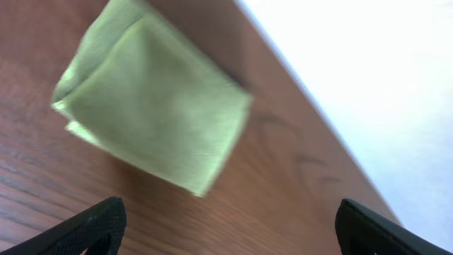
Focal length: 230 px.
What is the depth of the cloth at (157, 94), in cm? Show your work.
Actual size ~ 16.4 cm
Endpoints: (77, 51), (236, 138)
Size in the image = sqrt((236 - 77)**2 + (138 - 51)**2) = 181 px
Depth = focal length * actual size / size in the image = 230 * 16.4 / 181 = 20.8 cm
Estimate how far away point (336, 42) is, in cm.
31.5
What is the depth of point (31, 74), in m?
0.166
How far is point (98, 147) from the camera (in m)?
0.195
